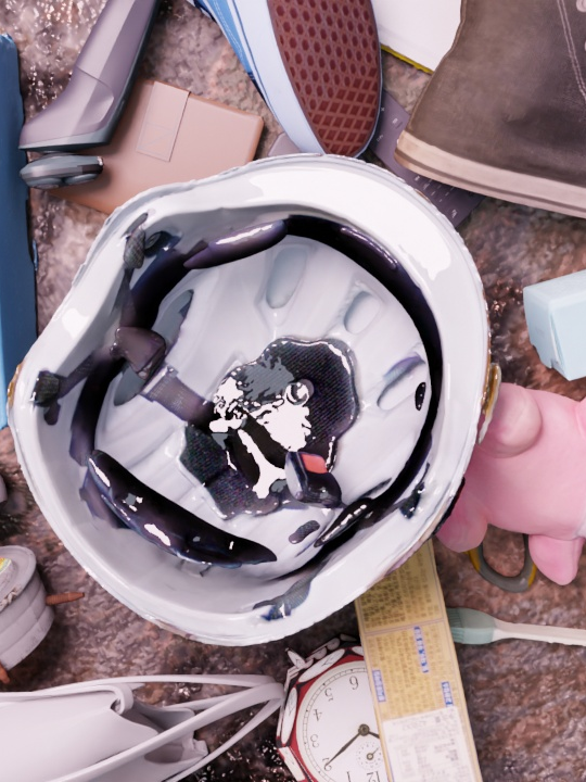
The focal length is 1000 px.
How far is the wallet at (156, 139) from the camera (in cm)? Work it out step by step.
Edge pixels: (47, 193), (261, 118)
Real size: about 14.1 cm
Apparent size = sqrt((261 - 47)^2 + (193 - 118)^2) = 227 px
Depth = focal length * real size / apparent size = 1000 * 14.1 / 227 = 62.1 cm
